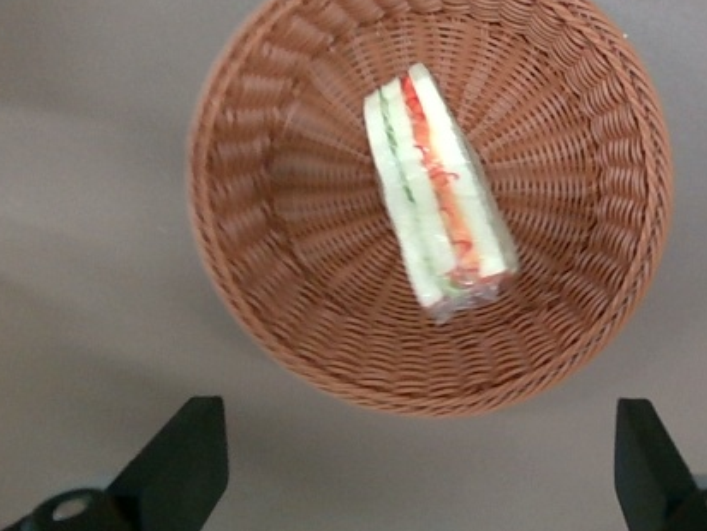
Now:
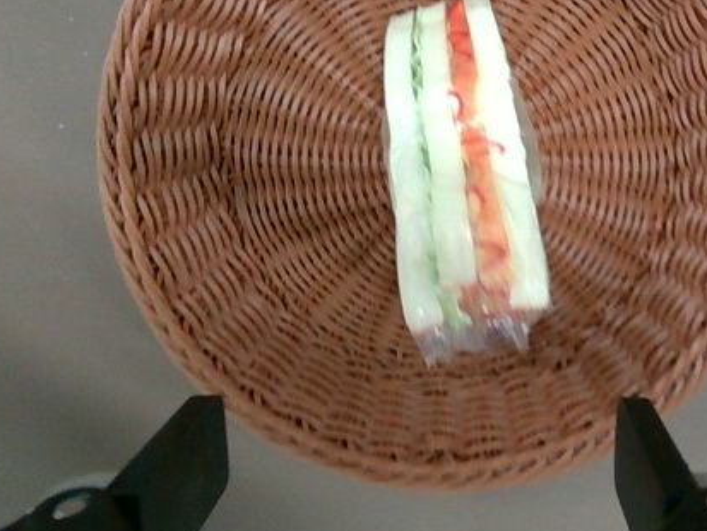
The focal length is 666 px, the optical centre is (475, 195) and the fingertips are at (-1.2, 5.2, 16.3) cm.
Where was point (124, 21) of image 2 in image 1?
[199, 112]
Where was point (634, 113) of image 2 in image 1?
[553, 115]
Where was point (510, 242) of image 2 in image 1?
[472, 237]
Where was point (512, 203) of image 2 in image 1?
[469, 211]
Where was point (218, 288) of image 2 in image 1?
[278, 285]
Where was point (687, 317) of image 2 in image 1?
[624, 248]
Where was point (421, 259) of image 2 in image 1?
[420, 261]
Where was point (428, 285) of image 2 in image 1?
[428, 276]
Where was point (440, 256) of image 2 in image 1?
[431, 257]
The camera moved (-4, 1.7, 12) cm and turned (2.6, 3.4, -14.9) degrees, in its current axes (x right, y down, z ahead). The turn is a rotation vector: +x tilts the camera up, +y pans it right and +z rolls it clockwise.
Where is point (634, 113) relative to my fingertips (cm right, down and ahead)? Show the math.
Match in image 1: (553, 115)
Lens distortion: small
Corrected for the turn = (553, 115) rotated by (-2.6, -3.4, 14.9) degrees = (527, 163)
Shift in x = 527 − 634 = -107 px
Pixels from centre = 527 − 475 = 52 px
Depth = (focal length × move right − pixels from centre × move ahead) / shift = (666 × (-4) − 52 × 12) / (-107) = (-2664 − 624) / (-107) = -3288 / (-107) = 30.7 cm
Right of the camera = (x − centre x) × depth / focal length = (634 − 475) × 30.7 / 666 = 7.3 cm
Down from the camera = (y − centre y) × depth / focal length = (113 − 195) × 30.7 / 666 = -3.8 cm
From the fingertips = (right, down, depth) − fingertips = (7.3, -3.8, 30.7) − (-1.2, 5.2, 16.3) = (8.5, -9.0, 14.4) cm
Is that point where the fingertips would close? no
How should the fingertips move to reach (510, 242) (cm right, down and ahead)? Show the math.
Match in image 1: (472, 237)
Lens distortion: small
Corrected for the turn = (472, 237) rotated by (-2.6, -3.4, 14.9) degrees = (418, 260)
Shift in x = 418 − 510 = -92 px
Pixels from centre = 418 − 475 = -57 px
Depth = (focal length × move right − pixels from centre × move ahead) / shift = (666 × (-4) − (-57) × 12) / (-92) = (-2664 − (-684)) / (-92) = -1980 / (-92) = 21.5 cm
Right of the camera = (x − centre x) × depth / focal length = (510 − 475) × 21.5 / 666 = 1.1 cm
Down from the camera = (y − centre y) × depth / focal length = (242 − 195) × 21.5 / 666 = 1.5 cm
From the fingertips = (right, down, depth) − fingertips = (1.1, 1.5, 21.5) − (-1.2, 5.2, 16.3) = (2.3, -3.7, 5.2) cm
Is that point where the fingertips would close? no
